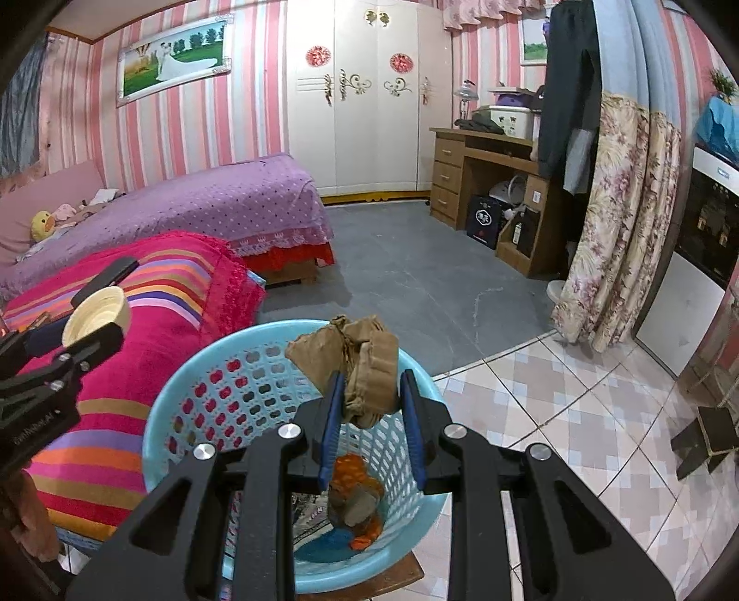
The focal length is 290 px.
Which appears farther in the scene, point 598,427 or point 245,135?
point 245,135

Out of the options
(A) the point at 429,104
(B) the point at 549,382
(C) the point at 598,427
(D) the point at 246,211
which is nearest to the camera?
(C) the point at 598,427

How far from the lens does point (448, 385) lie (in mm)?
846

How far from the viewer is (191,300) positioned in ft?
1.234

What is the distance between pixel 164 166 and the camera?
214.4 centimetres

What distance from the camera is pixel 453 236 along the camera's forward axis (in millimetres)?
1865

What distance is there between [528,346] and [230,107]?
10.334ft

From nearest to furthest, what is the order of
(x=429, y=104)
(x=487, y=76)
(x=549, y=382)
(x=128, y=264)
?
(x=128, y=264) < (x=549, y=382) < (x=487, y=76) < (x=429, y=104)

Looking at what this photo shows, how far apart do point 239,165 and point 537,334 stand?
224.0 cm

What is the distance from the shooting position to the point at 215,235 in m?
0.993

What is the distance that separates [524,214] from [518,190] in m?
0.246

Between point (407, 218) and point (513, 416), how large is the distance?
176.5 centimetres

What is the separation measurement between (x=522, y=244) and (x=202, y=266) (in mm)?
1547

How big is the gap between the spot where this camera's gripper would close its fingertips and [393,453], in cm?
21.4

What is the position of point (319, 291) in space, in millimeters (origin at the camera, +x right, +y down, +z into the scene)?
(-234, -52, 1286)

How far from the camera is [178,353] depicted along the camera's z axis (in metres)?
0.284

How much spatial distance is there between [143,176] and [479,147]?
3.202 meters

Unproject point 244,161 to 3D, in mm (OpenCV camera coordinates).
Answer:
(-1159, -1302, 2202)

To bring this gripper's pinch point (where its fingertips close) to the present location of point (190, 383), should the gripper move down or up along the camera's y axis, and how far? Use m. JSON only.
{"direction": "down", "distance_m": 0.041}

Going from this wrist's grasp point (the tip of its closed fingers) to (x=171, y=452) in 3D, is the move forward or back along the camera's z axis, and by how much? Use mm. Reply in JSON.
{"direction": "forward", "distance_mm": 45}

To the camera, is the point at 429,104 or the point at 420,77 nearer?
the point at 420,77

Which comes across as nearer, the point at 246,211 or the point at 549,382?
the point at 549,382

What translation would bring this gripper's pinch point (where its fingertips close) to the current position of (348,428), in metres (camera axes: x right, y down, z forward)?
(-0.031, 0.128, 0.220)

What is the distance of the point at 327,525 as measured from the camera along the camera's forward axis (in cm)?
22.1

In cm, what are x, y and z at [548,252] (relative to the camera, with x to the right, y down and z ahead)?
(98.4, -28.3, 133.9)

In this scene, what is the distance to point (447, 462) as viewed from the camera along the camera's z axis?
6.8 centimetres

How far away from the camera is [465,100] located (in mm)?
1850
